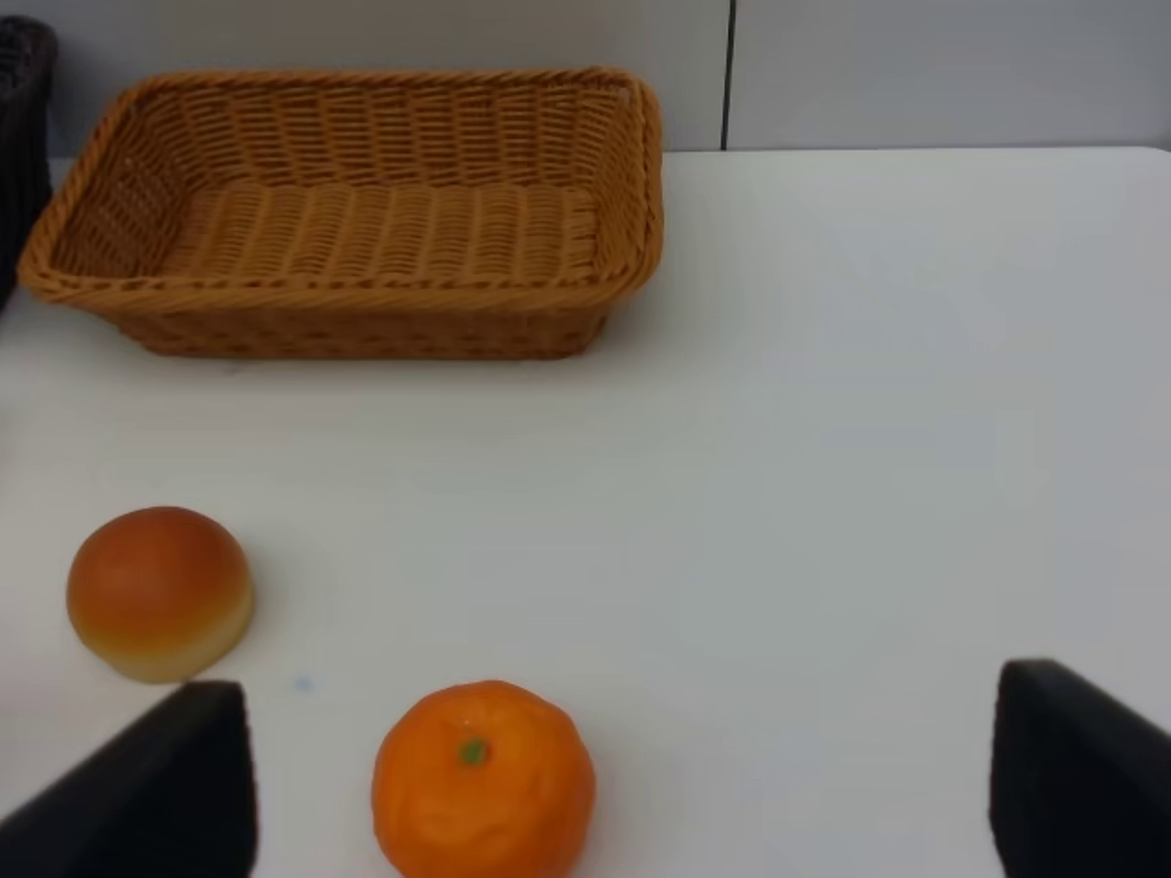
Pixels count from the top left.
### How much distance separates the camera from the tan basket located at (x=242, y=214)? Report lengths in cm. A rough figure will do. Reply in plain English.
The distance from the camera to the tan basket located at (x=242, y=214) is 62 cm.

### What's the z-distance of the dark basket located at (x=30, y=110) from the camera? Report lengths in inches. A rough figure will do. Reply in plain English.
Looking through the camera, the dark basket located at (x=30, y=110) is about 22 in away.

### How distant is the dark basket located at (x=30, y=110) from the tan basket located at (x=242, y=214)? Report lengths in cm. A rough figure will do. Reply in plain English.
A string stretched from the tan basket located at (x=242, y=214) to the dark basket located at (x=30, y=110) would measure 11 cm.

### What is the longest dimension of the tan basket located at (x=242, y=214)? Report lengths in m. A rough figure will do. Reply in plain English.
The estimated length of the tan basket located at (x=242, y=214) is 0.29 m.

